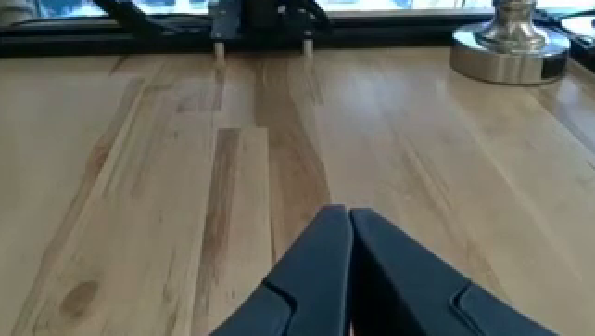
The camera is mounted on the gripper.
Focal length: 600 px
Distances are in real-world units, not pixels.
point (154, 62) / point (132, 249) distance ... 357 mm
point (293, 34) range from camera ... 711 mm
point (392, 296) z distance from camera ... 76 mm
depth reading for point (132, 249) ... 379 mm
